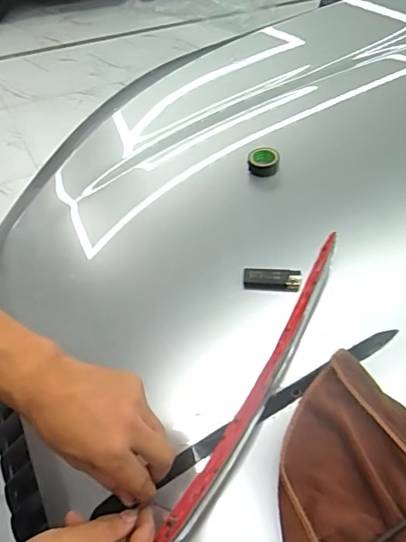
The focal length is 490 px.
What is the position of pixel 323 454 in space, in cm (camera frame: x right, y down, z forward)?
(11.4, 17.2, 47.2)

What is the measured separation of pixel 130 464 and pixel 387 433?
9.58 inches

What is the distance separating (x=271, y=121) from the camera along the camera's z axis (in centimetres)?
162.2

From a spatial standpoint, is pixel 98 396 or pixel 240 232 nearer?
pixel 98 396

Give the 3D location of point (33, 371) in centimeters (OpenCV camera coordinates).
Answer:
(-13.8, 8.1, 39.7)

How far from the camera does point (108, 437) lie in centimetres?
38.6

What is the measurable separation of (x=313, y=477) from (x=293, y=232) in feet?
5.170

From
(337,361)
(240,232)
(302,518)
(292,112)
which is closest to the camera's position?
(302,518)

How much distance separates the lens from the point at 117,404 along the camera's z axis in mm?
406

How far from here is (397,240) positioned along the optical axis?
1.958m

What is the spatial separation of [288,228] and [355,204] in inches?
12.24

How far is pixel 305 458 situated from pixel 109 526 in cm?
18.7

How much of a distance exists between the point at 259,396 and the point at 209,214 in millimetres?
1571

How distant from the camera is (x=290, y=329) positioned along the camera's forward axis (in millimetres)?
534

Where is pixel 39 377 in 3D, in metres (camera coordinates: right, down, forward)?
(-0.133, 0.086, 0.398)

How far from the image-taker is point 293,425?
19.35 inches

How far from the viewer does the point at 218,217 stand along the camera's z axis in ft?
6.598

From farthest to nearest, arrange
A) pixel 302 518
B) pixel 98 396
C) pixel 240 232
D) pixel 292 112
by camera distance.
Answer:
pixel 240 232
pixel 292 112
pixel 302 518
pixel 98 396

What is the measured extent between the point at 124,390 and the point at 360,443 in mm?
229

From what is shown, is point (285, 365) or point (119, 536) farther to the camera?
point (285, 365)

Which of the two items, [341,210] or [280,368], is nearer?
[280,368]

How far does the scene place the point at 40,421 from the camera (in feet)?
1.308

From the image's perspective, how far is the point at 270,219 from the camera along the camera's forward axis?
6.554 feet
